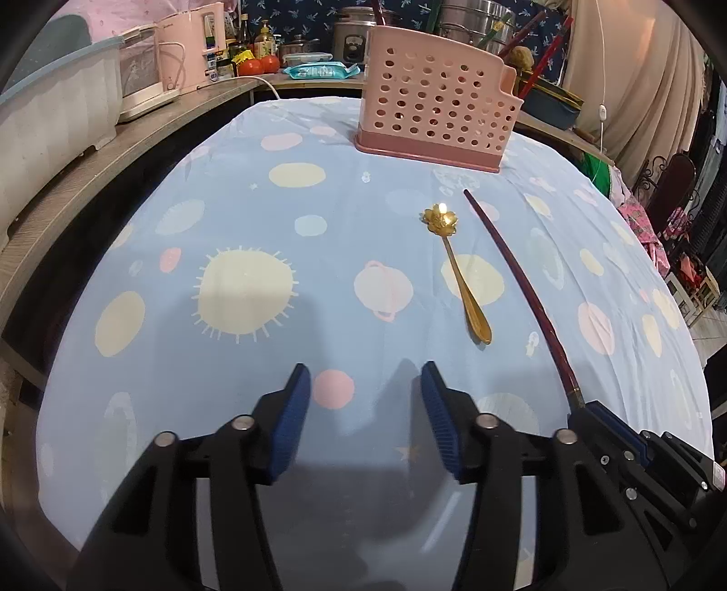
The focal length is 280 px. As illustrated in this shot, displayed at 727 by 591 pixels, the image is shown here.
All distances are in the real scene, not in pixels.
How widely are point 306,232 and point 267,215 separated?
0.123ft

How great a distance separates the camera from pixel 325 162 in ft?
0.839

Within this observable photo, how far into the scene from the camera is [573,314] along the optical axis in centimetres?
16.7

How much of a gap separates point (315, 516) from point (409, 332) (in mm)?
104

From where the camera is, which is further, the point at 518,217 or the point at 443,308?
the point at 518,217

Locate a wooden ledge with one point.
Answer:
(136, 150)

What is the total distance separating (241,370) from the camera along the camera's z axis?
0.408 feet

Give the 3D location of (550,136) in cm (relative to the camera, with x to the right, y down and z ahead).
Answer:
(55.7, -47.5, 59.7)

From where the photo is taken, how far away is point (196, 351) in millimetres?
127

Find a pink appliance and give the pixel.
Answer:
(191, 46)

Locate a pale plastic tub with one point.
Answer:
[54,113]

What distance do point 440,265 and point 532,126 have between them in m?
0.708

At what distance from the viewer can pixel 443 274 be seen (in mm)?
177

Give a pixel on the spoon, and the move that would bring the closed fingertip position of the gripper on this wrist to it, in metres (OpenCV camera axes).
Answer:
(459, 282), offset (0.062, -0.043, 0.043)

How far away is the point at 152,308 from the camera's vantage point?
0.138 m

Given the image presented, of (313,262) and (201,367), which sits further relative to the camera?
(313,262)

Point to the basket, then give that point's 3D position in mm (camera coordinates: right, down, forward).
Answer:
(435,105), at (75, -198, 236)

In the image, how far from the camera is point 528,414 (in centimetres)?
12.1

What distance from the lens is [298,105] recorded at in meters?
0.394

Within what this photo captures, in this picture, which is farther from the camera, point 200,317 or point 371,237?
point 371,237

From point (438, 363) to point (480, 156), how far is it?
270 millimetres

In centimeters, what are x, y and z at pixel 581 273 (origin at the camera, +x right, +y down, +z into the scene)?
(19.7, -1.9, 19.7)
